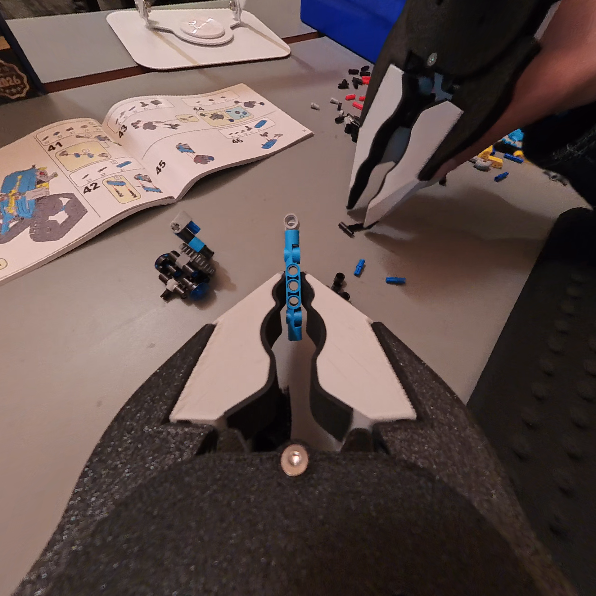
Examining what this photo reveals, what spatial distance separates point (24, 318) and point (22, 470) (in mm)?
89

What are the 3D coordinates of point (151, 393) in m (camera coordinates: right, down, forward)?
(-0.040, 0.026, 0.069)

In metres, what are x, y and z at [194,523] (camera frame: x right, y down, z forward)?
(-0.018, 0.039, 0.043)

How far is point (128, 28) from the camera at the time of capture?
34.3 cm

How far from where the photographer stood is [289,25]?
434 mm

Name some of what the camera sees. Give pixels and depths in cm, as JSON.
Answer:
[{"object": "grey end connector", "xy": [291, 227], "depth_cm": 12.5}]

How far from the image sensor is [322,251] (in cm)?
22.0

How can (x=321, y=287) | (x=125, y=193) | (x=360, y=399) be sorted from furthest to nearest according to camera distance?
(x=125, y=193), (x=321, y=287), (x=360, y=399)

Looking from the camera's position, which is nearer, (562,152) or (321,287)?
(321,287)

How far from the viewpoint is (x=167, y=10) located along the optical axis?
0.378m

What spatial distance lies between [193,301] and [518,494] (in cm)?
22.6

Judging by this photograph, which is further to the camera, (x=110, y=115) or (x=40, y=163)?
(x=110, y=115)

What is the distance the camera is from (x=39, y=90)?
0.256m

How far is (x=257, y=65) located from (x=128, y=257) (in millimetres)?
349

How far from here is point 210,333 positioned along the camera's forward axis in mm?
89

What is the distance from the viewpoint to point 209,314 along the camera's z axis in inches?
7.09

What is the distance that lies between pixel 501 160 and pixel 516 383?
29.4cm

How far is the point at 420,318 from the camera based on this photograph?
20.3 centimetres
